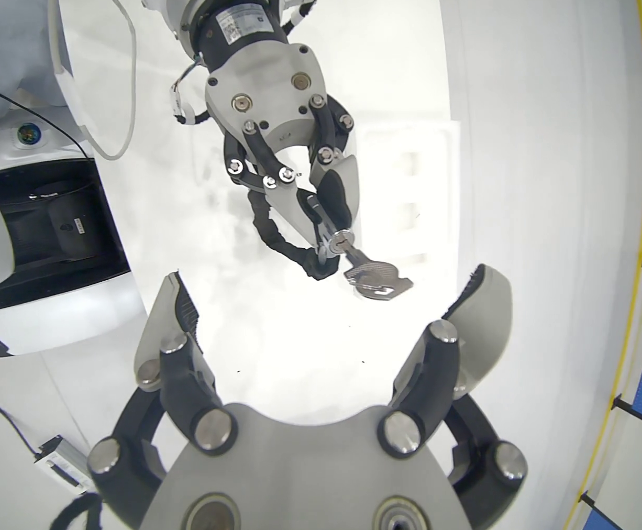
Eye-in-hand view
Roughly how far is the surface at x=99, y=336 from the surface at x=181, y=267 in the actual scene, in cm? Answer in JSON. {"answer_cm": 87.5}
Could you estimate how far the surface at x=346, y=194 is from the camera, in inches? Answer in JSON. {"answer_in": 6.2}
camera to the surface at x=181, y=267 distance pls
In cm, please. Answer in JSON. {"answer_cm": 39.8}
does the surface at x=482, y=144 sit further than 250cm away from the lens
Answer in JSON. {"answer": false}
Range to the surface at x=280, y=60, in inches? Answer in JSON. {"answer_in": 5.8}
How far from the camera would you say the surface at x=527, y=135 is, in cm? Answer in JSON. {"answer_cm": 130.2}
